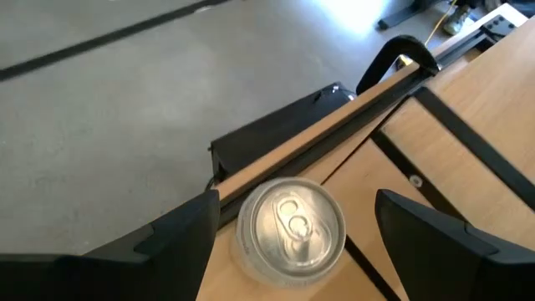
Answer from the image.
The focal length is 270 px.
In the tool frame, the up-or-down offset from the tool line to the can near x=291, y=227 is 1.2 inches down.
